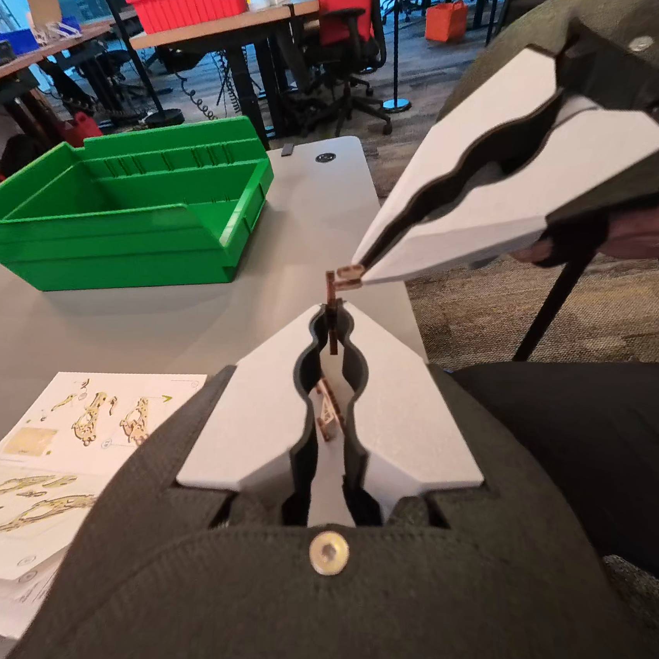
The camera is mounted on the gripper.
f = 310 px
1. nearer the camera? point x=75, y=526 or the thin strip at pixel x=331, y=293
thin strip at pixel x=331, y=293
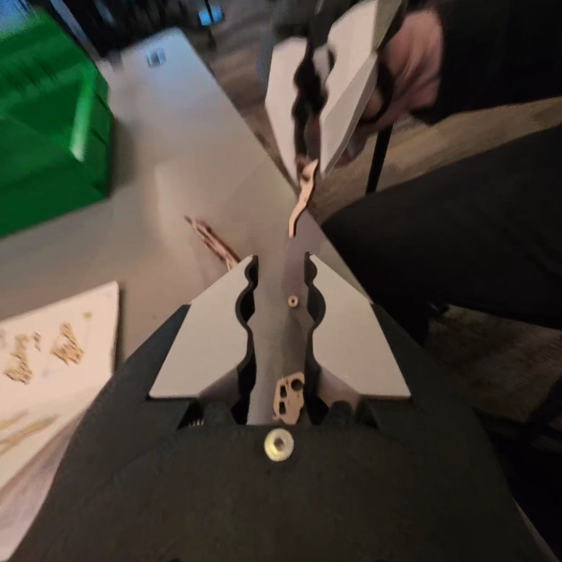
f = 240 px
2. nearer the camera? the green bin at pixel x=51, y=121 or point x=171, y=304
point x=171, y=304
